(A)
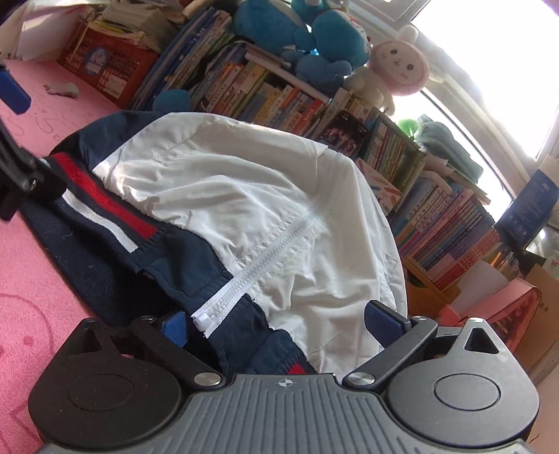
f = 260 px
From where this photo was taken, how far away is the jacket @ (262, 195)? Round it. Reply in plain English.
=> 23 centimetres, roughly.
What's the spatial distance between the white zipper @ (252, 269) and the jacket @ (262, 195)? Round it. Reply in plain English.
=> ~7 centimetres
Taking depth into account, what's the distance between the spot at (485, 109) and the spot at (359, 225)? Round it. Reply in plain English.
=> Roughly 68 centimetres in a straight line.
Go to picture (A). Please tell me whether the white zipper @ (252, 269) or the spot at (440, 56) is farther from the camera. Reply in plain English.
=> The spot at (440, 56) is the farther one.
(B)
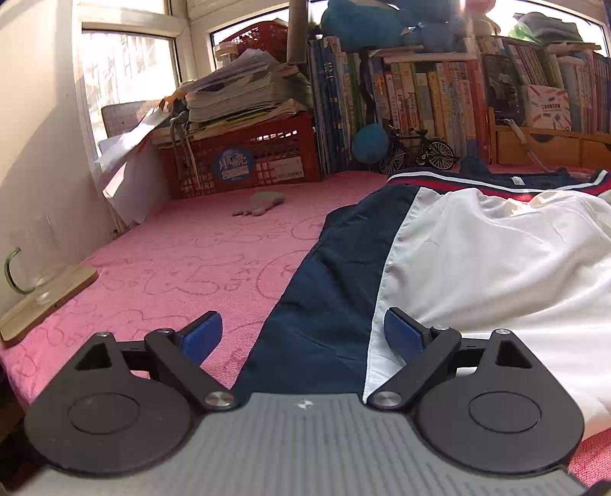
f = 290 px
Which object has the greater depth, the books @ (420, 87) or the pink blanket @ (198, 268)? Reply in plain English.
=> the books
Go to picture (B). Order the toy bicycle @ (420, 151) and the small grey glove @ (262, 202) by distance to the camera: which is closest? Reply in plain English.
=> The small grey glove is the nearer one.
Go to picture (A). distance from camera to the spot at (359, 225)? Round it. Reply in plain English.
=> About 24 centimetres.
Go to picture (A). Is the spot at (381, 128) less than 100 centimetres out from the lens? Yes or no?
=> yes
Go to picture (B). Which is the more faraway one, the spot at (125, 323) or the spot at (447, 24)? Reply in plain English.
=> The spot at (447, 24) is further away.
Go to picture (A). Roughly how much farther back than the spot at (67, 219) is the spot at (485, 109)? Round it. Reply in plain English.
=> That's about 39 centimetres.
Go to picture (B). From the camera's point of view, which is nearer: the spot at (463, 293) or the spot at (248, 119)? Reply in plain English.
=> Going with the spot at (463, 293).
